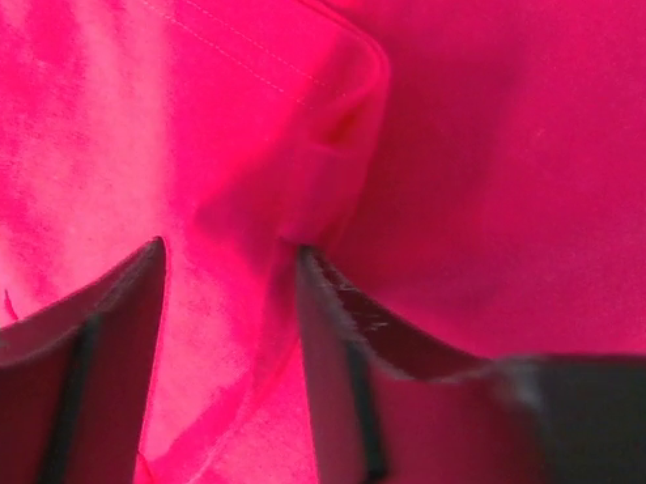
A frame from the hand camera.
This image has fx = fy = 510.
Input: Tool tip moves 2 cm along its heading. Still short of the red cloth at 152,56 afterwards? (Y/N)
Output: Y
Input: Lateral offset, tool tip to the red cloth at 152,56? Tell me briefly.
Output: Close to 2.4 cm left.
